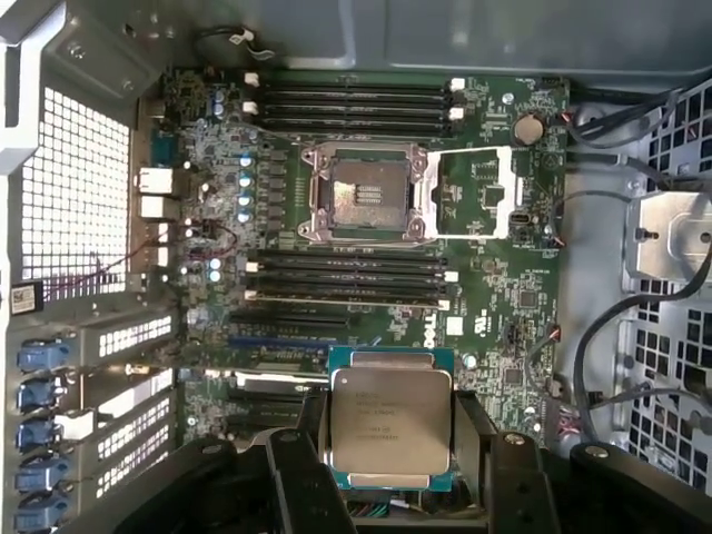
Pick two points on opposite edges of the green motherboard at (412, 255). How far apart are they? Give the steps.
True size ≈ 28.4 cm
Edges: (180, 253), (557, 257)
Size in pixels = √((557 - 180)² + (257 - 253)²) = 377 px
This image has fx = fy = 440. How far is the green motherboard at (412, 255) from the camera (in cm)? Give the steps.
Distance = focal length · true size / size in pixels = 440 · 28.4 / 377 = 33.1 cm
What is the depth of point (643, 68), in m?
0.307
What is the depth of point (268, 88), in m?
0.324
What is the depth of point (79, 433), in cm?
23.4
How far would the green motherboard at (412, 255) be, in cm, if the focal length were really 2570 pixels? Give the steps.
Distance = focal length · true size / size in pixels = 2570 · 28.4 / 377 = 193.6 cm
